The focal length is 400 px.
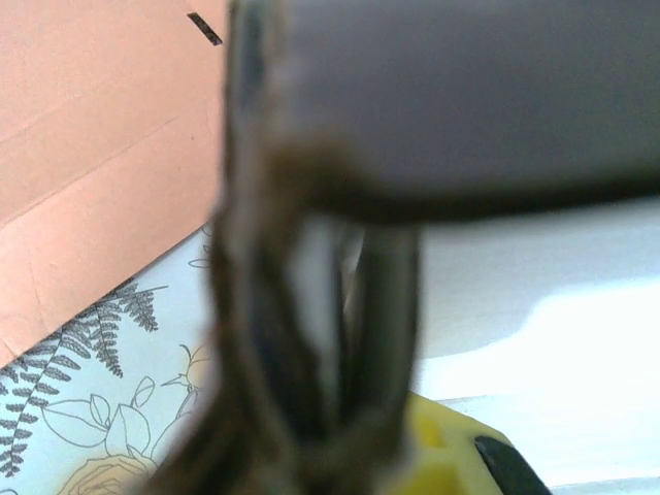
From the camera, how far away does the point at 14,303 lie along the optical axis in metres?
0.14

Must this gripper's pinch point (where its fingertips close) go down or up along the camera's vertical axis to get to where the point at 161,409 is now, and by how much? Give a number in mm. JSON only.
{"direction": "down", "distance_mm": 22}

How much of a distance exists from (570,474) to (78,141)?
20.5cm

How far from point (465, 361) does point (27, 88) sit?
19.2 cm

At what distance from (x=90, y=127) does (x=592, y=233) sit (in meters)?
0.19

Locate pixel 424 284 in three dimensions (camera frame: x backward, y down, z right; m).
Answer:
(-0.149, 0.013, 0.034)

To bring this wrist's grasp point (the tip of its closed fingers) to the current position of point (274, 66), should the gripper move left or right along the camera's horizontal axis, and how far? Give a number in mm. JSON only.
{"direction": "left", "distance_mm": 17}

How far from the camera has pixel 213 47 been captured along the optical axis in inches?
6.28

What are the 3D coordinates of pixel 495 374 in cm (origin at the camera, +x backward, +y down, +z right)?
(-13.9, 4.4, 5.6)

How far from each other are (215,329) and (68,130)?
0.300 ft

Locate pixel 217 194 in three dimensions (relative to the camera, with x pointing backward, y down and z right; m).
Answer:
(-0.155, -0.021, -0.045)

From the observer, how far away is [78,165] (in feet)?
0.47

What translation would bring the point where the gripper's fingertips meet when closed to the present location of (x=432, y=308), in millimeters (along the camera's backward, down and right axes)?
(-52, -12, 34)

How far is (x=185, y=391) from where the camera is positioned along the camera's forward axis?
0.460 feet

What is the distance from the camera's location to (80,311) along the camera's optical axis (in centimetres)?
14.7

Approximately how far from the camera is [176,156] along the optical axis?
5.89 inches

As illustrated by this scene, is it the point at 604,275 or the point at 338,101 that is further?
the point at 604,275

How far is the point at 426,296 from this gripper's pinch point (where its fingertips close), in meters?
0.07

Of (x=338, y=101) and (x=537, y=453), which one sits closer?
(x=338, y=101)

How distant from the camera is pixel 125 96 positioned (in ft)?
0.50

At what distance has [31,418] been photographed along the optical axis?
139mm

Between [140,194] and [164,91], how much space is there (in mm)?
42

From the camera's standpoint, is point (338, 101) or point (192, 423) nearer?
point (338, 101)

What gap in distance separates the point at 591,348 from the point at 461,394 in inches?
1.95

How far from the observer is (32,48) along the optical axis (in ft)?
0.51
